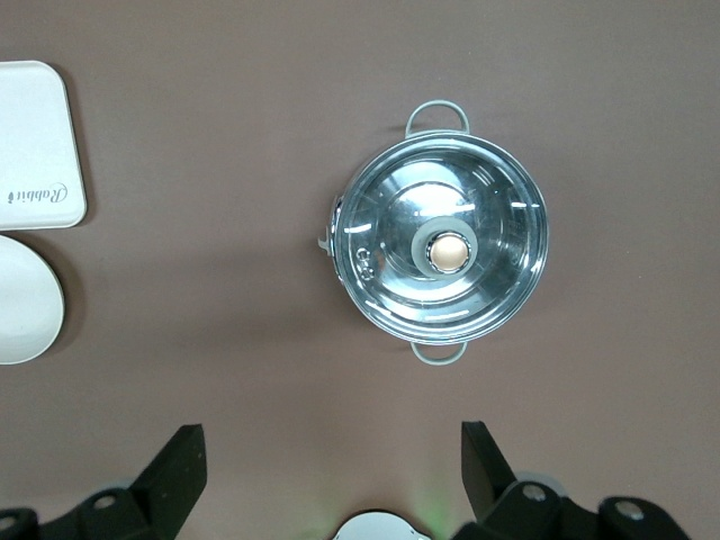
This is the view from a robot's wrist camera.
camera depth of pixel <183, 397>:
67.9 centimeters
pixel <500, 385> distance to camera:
66.6 centimeters
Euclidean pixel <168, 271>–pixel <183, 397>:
20.2 centimeters
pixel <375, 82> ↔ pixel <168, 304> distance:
43.5 centimeters
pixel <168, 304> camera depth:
64.7 centimeters
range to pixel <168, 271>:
63.6 centimeters
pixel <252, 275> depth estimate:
63.6 centimeters
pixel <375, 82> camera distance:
57.6 centimeters
